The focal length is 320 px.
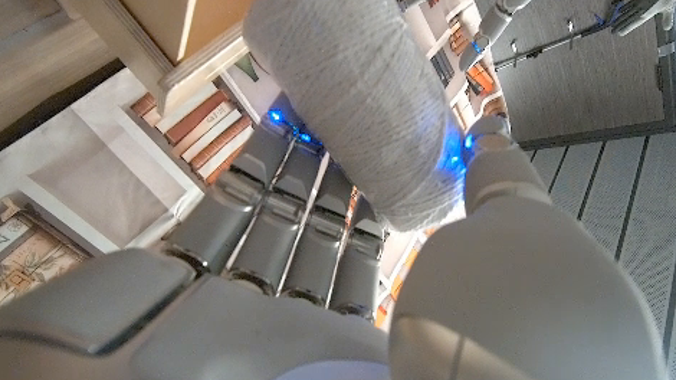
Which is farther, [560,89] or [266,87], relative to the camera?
[560,89]

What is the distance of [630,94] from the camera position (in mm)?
1680

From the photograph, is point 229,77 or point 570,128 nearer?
point 229,77

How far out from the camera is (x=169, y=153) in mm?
559

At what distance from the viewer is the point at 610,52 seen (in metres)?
1.64

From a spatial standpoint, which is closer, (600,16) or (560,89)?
(600,16)

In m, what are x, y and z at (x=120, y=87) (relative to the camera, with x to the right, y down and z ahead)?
(-0.329, -0.141, 0.524)

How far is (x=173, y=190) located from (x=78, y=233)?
0.451 ft

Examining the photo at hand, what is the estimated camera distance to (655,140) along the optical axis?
5.457 feet

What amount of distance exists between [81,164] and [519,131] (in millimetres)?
2456

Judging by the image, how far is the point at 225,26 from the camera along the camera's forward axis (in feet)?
0.84

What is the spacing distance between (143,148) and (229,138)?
0.445ft

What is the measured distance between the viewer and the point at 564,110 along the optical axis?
1958 mm

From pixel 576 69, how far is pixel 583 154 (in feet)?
1.55

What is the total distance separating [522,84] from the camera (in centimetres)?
204.0

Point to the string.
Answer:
(354,81)

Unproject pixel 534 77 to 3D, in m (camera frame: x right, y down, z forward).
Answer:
(1.227, -0.643, 1.965)

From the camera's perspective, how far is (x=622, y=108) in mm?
1748
